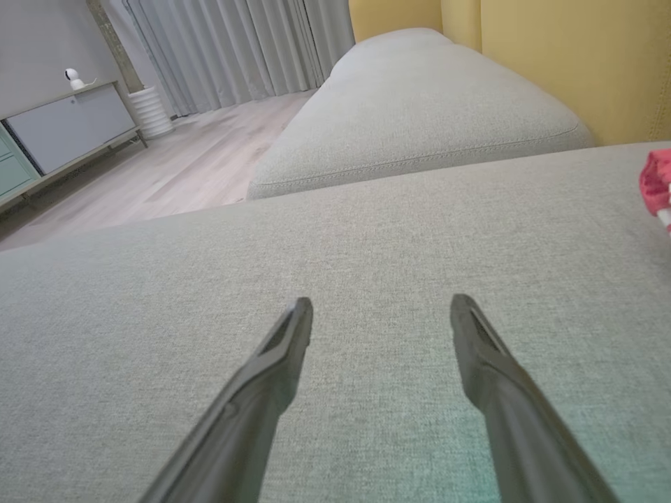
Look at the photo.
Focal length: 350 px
For this image, determine the depth of the spot at [141, 77]. I need it in m. Number only.
3.299
distance camera the spot at [426, 251]
I need it in m. Number only.
0.217
What's the z-distance of the spot at [170, 367] from the camera in m? Number only.
0.191
Find the real distance, not the image one, between the spot at [141, 77] and the spot at [595, 232]. I need it in m. Number only.
3.912
Of the spot at [595, 232] and the spot at [391, 222], which one is farther from the camera?
spot at [391, 222]
In three-dimensional space, how far apart are the spot at [307, 91] and the spot at [391, 222] in m? Number only.
3.442
If you measured straight from the spot at [170, 367] to the spot at [426, 251] with a ruler, what would you get in m? Number only.
0.162
